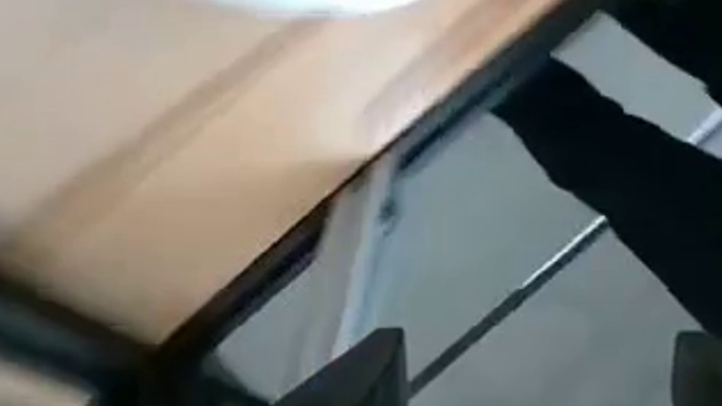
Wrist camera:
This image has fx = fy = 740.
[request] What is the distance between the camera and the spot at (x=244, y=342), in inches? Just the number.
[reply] 11.3
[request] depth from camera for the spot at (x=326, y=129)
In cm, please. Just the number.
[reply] 26.2
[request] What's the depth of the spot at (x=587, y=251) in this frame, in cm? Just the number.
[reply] 198.2
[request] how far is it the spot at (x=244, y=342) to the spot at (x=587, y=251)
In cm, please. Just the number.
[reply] 182.3
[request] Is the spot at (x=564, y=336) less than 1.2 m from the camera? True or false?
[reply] False
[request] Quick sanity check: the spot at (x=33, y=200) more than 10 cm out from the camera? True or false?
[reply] True
